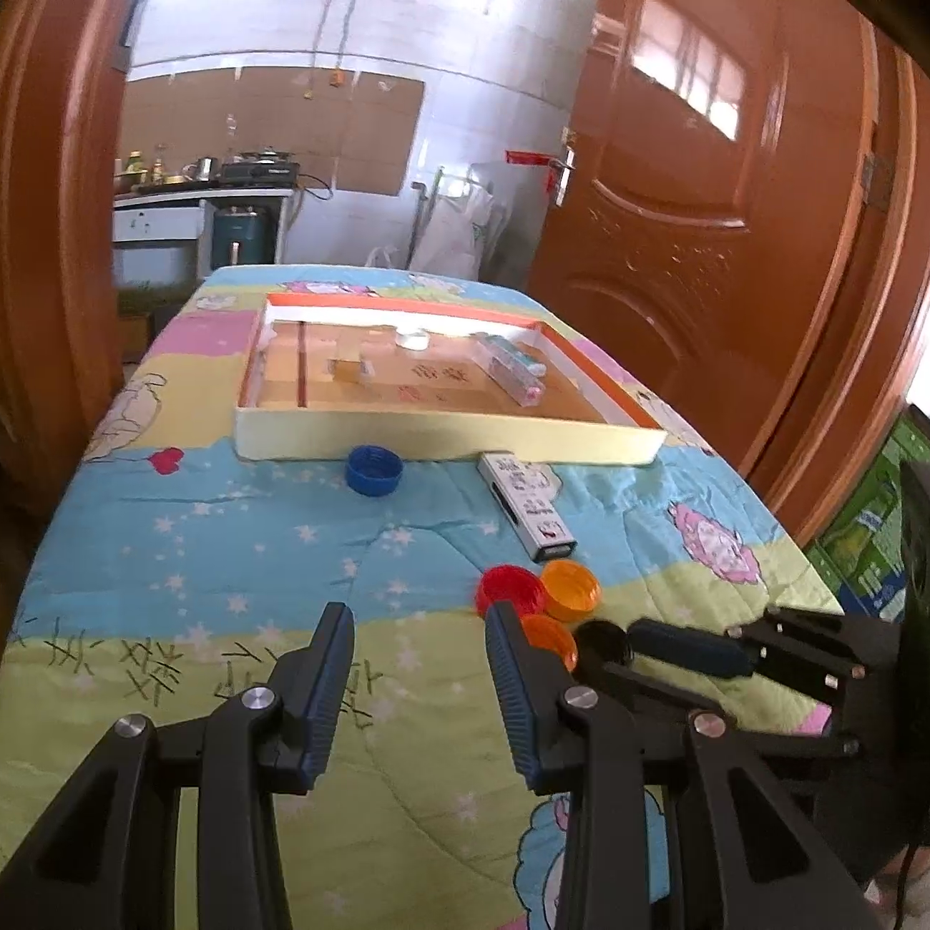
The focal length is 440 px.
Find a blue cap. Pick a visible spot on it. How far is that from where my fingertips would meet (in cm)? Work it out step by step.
Where the fingertips would meet: at (422, 614), depth ≈ 13.1 cm
Blue cap: at (373, 469), depth ≈ 24.0 cm
Ahead = object depth - fingertip depth = 24.0 - 13.1 = 10.9 cm
Right of the fingertips ≈ -2.7 cm
Down from the fingertips ≈ -5.2 cm
Total distance = sqrt(ahead^2 + right^2 + down^2) = sqrt(10.9^2 + (-2.7)^2 + (-5.2)^2) = 12.4 cm
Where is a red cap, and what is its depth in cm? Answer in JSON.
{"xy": [504, 582], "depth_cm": 19.2}
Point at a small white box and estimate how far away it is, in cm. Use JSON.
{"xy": [520, 492], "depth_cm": 24.0}
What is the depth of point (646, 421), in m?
0.317
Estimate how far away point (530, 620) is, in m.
0.173
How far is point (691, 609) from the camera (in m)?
0.206
